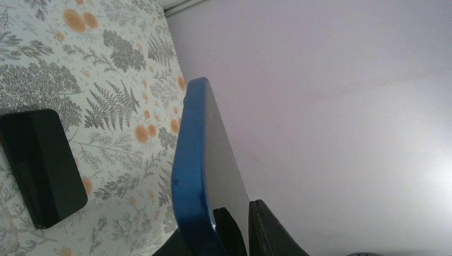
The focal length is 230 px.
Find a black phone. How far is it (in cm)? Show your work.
Location: (33, 141)
Edge pixels: (23, 112), (63, 219)
Span in pixels = √((63 − 23)² + (219 − 112)²) = 114 px
Actual span ≈ 14.5 cm
Depth = focal length × actual span ÷ span in pixels = 230 × 14.5 ÷ 114 = 29.3 cm
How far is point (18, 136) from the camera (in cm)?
27.4
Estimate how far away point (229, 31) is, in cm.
75.8
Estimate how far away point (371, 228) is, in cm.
76.1
